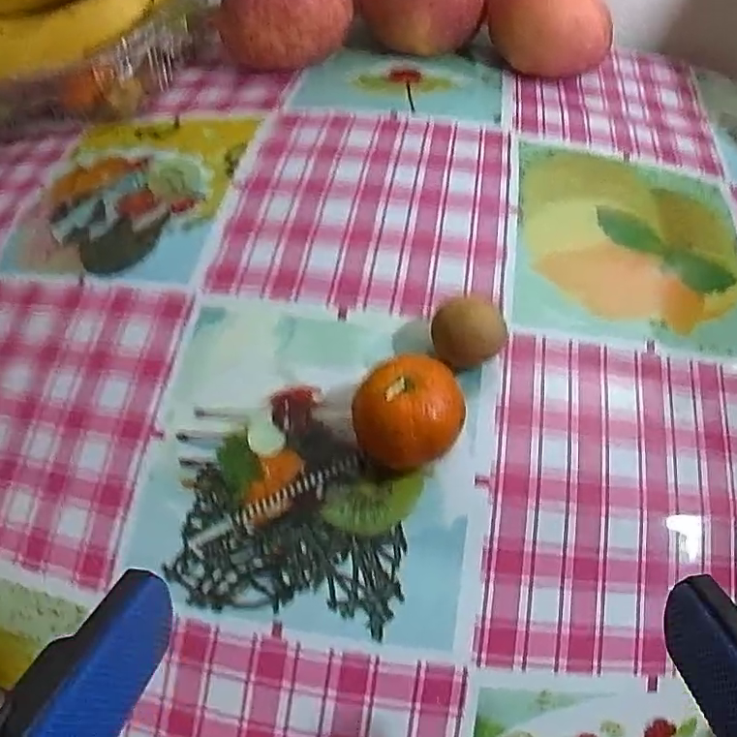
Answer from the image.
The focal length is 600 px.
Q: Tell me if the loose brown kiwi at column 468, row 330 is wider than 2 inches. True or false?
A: false
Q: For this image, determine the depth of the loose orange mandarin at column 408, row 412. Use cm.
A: ~18.0 centimetres
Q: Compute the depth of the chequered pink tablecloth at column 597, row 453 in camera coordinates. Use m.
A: ~0.205 metres
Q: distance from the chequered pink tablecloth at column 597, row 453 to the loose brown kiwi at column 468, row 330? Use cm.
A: ~6.3 centimetres
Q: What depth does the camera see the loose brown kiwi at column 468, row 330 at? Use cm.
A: ~20.4 centimetres
